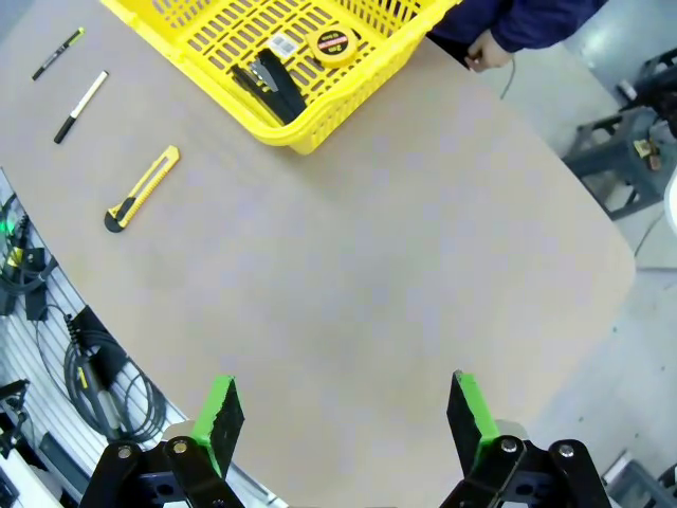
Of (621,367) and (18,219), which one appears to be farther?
(621,367)

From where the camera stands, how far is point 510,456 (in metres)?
0.084

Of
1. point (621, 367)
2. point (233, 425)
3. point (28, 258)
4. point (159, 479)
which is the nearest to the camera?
point (159, 479)

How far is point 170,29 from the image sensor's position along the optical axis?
432 millimetres

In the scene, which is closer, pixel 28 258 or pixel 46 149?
pixel 46 149

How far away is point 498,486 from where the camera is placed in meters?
0.075

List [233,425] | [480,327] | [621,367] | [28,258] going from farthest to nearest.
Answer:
[621,367] → [28,258] → [480,327] → [233,425]

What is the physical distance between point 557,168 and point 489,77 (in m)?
1.148

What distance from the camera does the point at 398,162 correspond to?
1.499 feet

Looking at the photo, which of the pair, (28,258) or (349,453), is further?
(28,258)

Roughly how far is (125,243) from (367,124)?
35.8 centimetres

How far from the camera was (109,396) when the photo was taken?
0.590 meters

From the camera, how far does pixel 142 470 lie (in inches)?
3.26

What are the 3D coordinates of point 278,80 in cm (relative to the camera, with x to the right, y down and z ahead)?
(-7.4, -22.2, 43.0)

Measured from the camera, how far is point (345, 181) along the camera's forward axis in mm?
459

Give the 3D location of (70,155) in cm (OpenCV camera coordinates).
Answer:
(-41.4, -16.6, 47.2)

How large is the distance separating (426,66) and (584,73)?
4.823 feet

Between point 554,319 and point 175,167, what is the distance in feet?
1.773

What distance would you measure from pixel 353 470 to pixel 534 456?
1.413ft

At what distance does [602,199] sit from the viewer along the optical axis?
1.323 m

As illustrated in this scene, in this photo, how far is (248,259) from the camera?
1.515ft

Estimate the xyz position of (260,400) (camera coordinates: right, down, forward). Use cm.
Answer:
(-10.0, 17.4, 45.9)

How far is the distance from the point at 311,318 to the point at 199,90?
34.2cm
